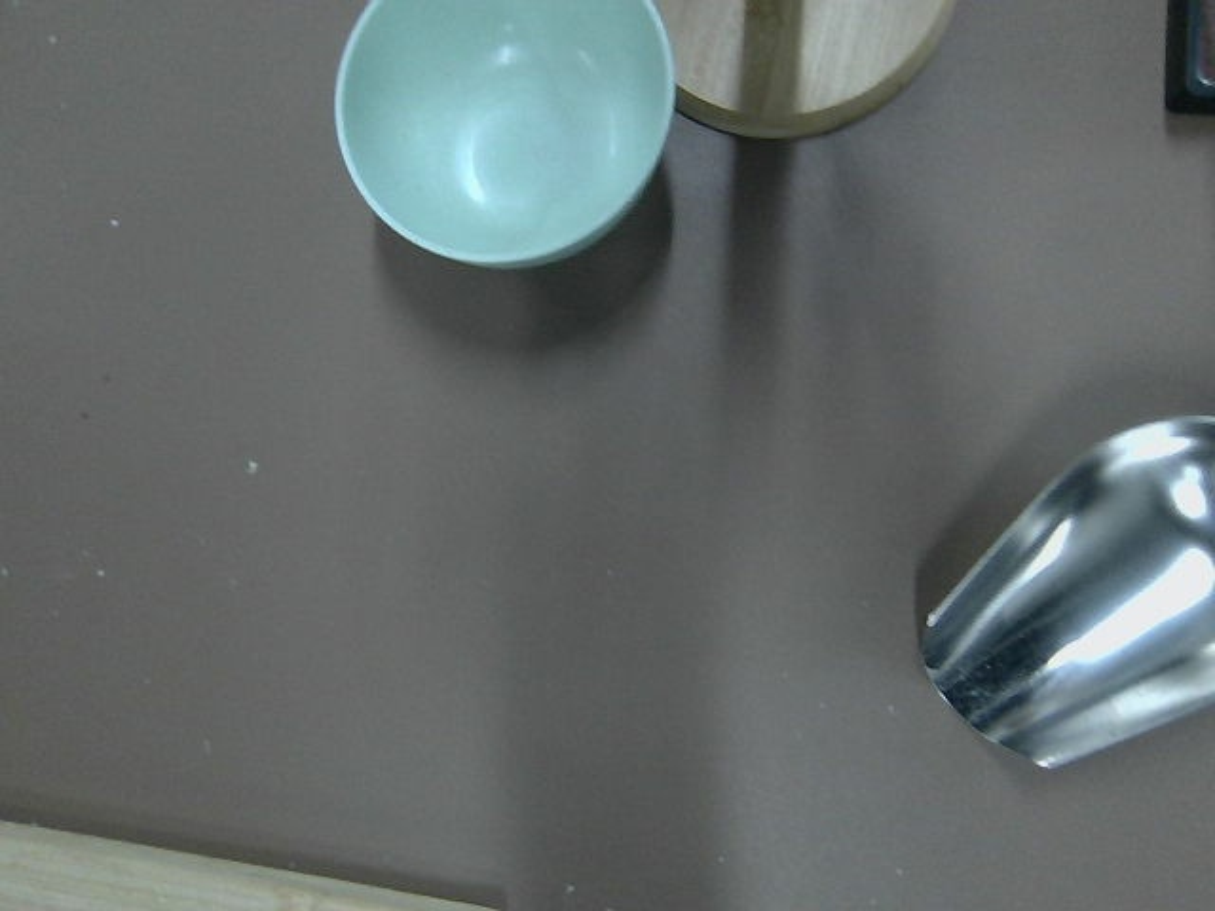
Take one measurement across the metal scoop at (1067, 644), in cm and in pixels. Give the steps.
Real span ≈ 10.9 cm
Endpoints: (1067, 471), (1067, 762)
Apparent span = 762 − 471 = 291 px
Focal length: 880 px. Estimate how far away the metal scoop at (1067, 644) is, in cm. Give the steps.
Depth = focal length × real span ÷ apparent span = 880 × 10.9 ÷ 291 = 33.0 cm
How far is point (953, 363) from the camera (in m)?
0.364
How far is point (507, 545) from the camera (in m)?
0.383
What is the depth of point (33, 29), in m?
0.434
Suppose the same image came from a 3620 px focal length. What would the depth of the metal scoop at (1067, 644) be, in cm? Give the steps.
Depth = focal length × real span ÷ apparent span = 3620 × 10.9 ÷ 291 = 135.6 cm
